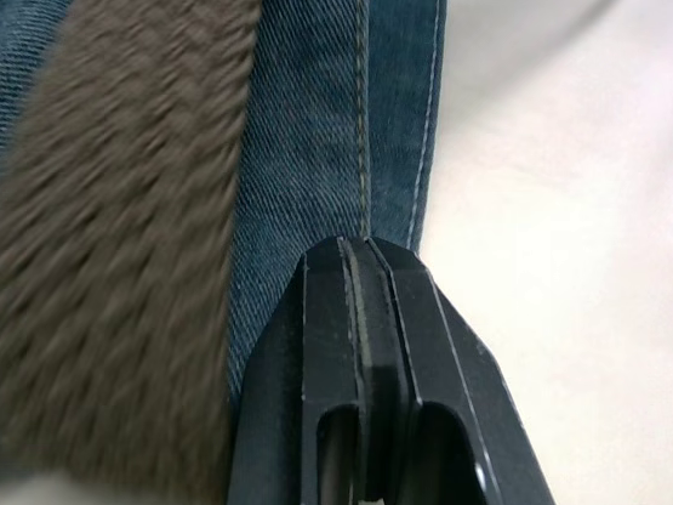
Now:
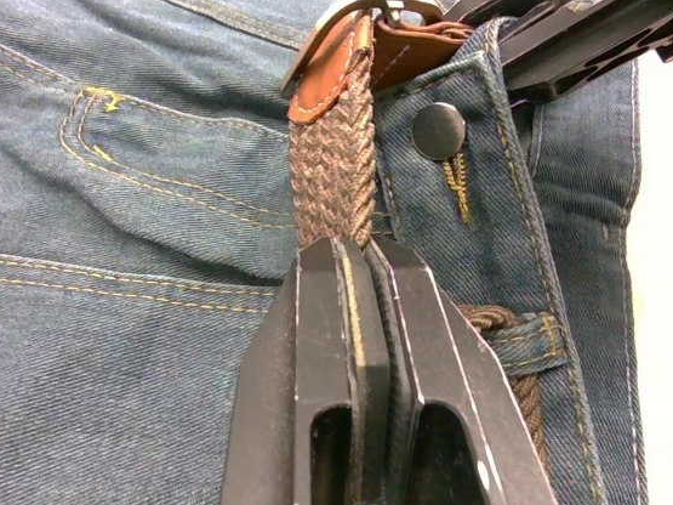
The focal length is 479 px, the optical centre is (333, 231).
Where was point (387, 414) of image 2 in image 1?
on the gripper
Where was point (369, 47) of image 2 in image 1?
out of view
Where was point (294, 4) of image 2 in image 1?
out of view
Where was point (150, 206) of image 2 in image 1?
out of view
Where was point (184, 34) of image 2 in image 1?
out of view
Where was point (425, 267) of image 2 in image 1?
on the gripper
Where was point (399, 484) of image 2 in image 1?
on the gripper
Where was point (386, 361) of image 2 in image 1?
on the gripper
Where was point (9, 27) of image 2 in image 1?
out of view
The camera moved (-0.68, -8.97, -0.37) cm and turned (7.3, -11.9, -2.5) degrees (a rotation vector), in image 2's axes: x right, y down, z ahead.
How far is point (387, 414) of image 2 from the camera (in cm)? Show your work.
Match in image 1: it moves with the camera, so can't triangulate
Estimated depth ≈ 6.4 cm
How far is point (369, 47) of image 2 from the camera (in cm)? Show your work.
Match in image 1: out of view, so can't triangulate
Estimated depth ≈ 11.0 cm
